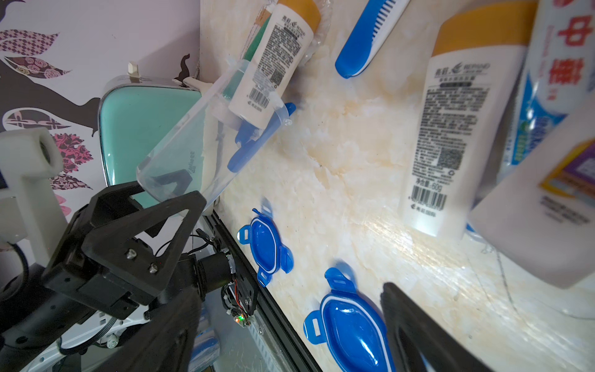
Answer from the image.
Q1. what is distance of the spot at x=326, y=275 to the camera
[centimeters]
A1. Approx. 22.8 centimeters

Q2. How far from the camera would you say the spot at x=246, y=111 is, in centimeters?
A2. Approx. 19.0 centimeters

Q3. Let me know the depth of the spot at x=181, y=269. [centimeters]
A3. Approx. 35.8 centimeters

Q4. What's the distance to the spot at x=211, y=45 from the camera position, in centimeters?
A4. Approx. 42.7 centimeters

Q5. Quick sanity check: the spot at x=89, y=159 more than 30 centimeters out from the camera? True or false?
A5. True

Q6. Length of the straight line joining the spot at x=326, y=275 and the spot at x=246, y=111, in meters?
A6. Approx. 0.179 meters

